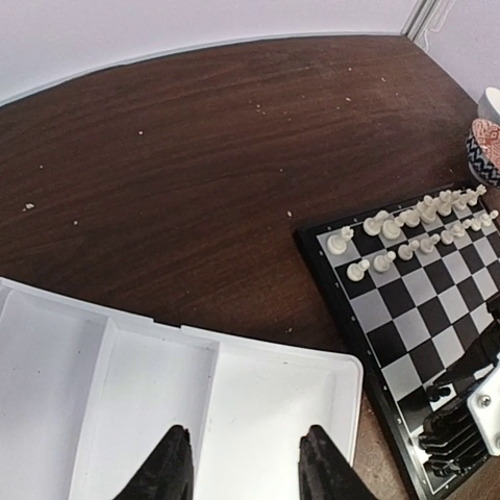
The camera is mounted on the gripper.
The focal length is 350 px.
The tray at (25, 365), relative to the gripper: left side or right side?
left

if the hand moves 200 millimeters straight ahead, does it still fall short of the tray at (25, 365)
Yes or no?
no

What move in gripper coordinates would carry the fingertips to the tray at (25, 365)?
173 millimeters left, 84 millimeters down, 112 millimeters forward

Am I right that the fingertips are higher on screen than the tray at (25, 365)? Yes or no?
no

